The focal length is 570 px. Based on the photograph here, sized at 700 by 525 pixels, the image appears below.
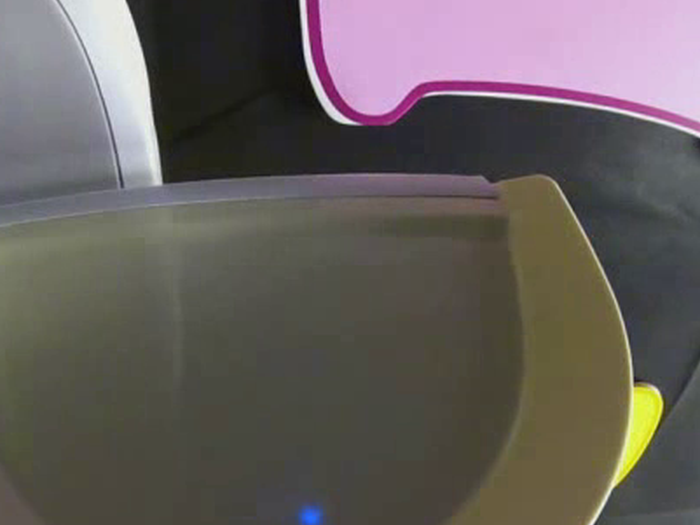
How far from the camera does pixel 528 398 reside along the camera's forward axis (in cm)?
15.7

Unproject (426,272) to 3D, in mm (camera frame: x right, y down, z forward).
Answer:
(24, 3, 173)

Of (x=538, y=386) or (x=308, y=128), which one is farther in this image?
(x=308, y=128)

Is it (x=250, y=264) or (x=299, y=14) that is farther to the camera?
(x=299, y=14)

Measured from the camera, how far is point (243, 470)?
139 mm

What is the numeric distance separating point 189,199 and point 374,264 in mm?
62

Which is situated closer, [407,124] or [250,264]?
[250,264]

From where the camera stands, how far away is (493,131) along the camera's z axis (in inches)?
13.18

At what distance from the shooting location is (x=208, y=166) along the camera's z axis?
0.354 m

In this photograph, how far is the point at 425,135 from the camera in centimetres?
33.7

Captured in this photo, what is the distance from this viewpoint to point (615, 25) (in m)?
0.293

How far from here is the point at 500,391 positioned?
0.521 ft

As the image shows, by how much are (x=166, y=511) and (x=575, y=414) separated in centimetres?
11.7

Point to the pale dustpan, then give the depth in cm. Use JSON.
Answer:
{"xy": [257, 431], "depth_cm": 14.4}

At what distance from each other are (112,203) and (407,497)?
13.6 cm

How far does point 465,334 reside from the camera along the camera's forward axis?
0.545 ft

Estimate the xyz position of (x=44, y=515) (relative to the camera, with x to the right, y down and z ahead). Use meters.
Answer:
(-0.085, 0.078, 0.123)

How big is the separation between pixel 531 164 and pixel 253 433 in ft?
0.911
